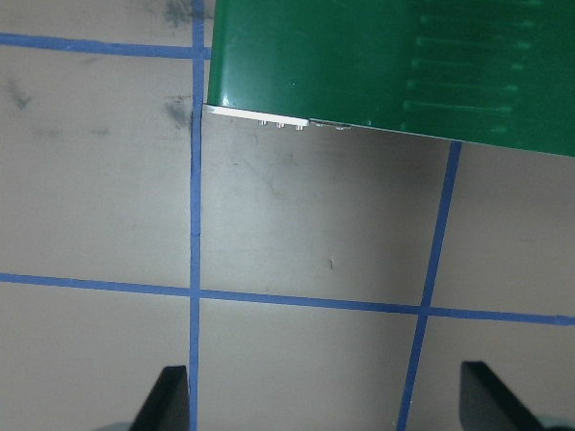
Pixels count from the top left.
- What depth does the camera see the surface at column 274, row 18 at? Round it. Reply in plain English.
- That's 31 centimetres.
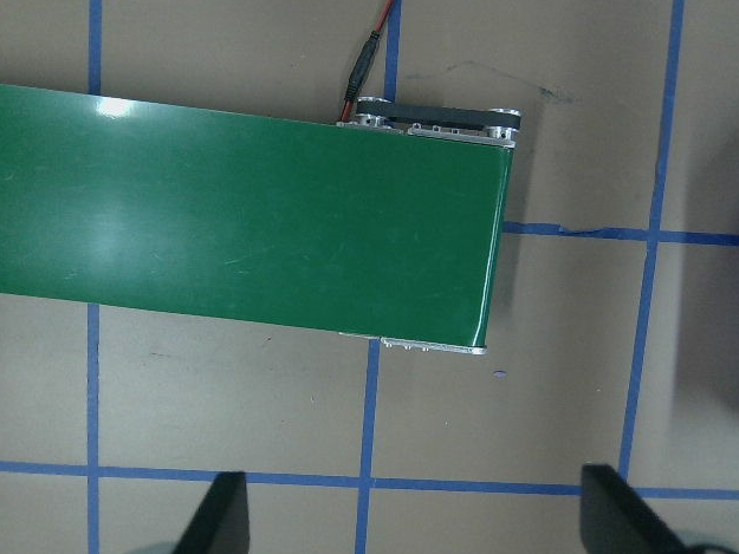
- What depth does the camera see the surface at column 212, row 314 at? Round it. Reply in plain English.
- That's 40 centimetres.
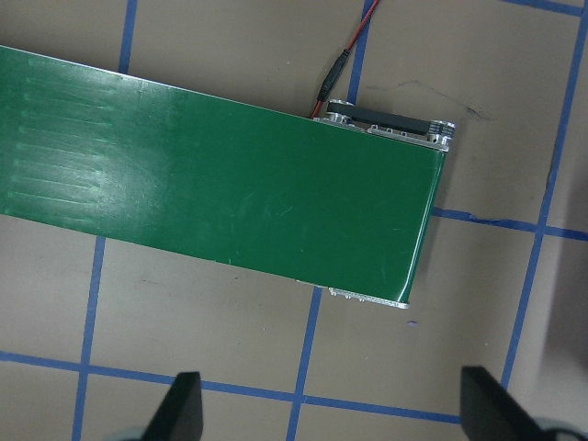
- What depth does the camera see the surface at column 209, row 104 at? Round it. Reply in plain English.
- That's 39 centimetres.
